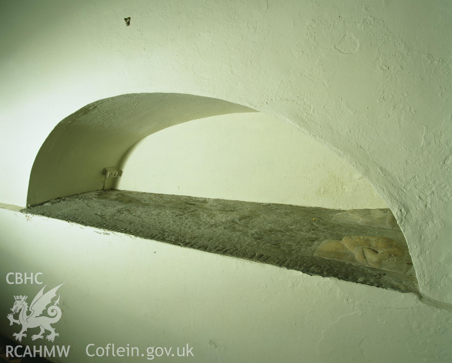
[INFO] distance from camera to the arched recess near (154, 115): 1.88 metres
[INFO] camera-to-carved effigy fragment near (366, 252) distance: 1.25 metres
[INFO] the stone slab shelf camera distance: 1.53 metres
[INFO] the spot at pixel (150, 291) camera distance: 1.47 metres
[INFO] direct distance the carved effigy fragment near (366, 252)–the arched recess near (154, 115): 1.22 metres
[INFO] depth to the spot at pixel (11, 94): 1.84 metres
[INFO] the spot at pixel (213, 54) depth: 1.25 metres
